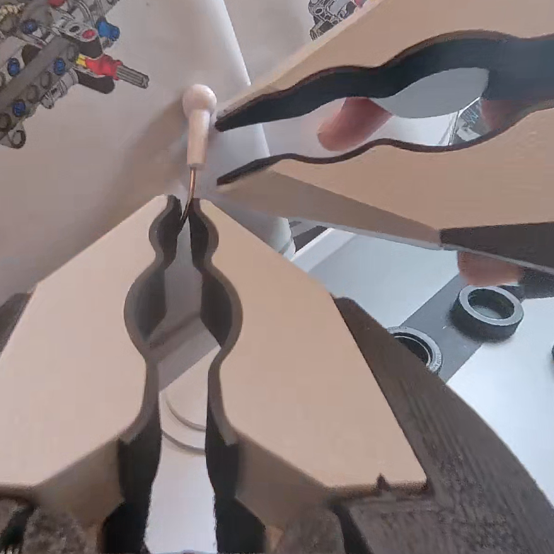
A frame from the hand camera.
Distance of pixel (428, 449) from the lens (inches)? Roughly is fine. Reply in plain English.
Pixel (428, 449) is at a depth of 3 inches.
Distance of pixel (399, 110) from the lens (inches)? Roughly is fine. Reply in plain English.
Pixel (399, 110) is at a depth of 7 inches.
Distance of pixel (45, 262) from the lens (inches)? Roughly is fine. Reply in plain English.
Pixel (45, 262) is at a depth of 5 inches.
